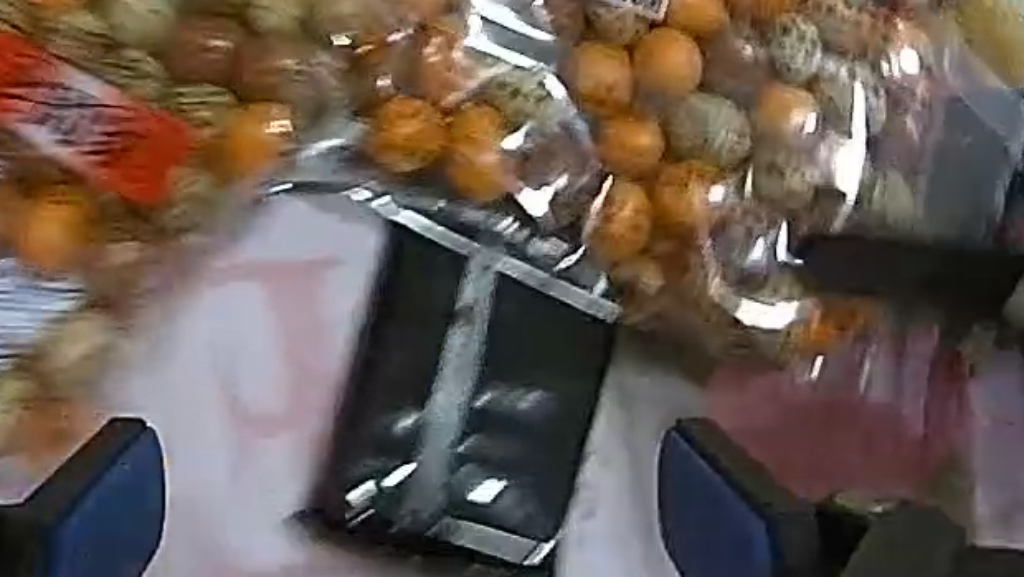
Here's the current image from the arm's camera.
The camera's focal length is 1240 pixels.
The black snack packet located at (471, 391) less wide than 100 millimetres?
yes
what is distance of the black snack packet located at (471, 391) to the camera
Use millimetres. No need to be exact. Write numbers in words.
two hundred fifty-five millimetres
